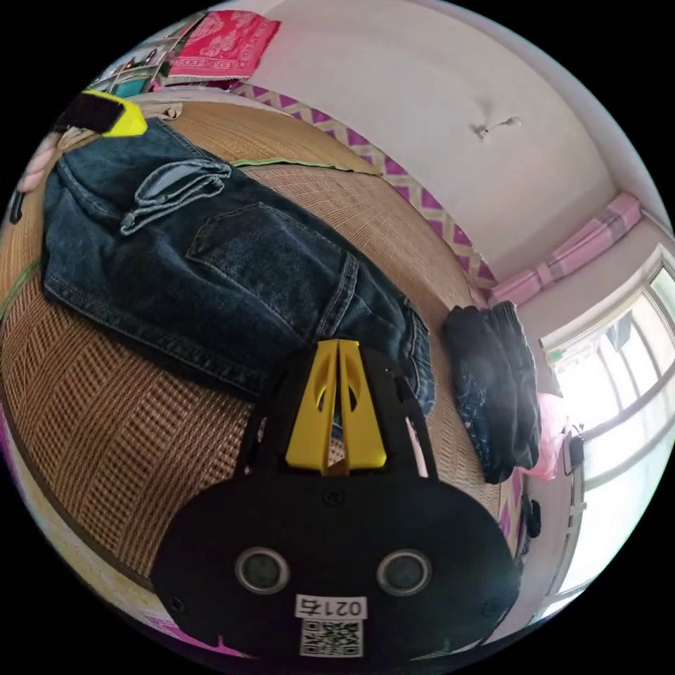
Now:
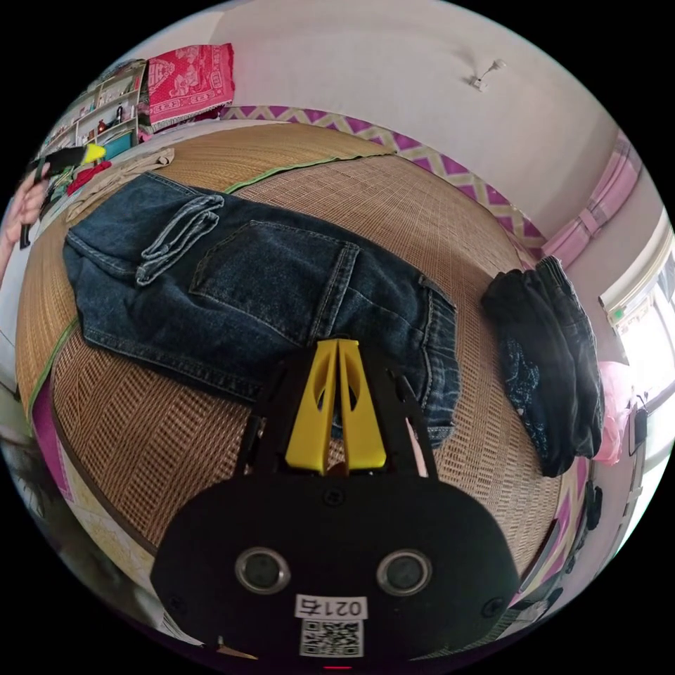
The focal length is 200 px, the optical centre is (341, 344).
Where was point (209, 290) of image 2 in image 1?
[215, 261]
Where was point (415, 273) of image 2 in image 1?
[401, 294]
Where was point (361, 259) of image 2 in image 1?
[362, 271]
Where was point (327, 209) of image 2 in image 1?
[323, 213]
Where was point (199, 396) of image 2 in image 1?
[183, 385]
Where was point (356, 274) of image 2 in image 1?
[359, 283]
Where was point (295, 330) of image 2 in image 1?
[302, 326]
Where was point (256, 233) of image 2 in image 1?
[268, 216]
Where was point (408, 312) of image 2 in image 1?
[400, 325]
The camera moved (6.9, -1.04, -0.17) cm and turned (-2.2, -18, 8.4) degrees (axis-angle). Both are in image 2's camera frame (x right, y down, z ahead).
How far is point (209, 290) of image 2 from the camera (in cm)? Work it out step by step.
Same point in image 1: (215, 261)
Lens distortion: too large to triangulate
Estimated depth ≈ 18.6 cm
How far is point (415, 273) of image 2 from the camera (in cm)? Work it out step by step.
Same point in image 1: (401, 294)
Lens distortion: small
With the camera's turn undone = (401, 294) rotated by (2.2, 18, -8.4) degrees = (470, 262)
Disparity in x = 470 − 415 = 55 px
Pixels from centre = 470 − 341 = 129 px
Depth = (focal length × move right − pixels from centre × move ahead) ÷ disparity = (200 × 6.9 − 129 × (-0.17)) ÷ 55 = (1380 − (-21.93)) ÷ 55 = 1401.93 ÷ 55 = 25.5 cm
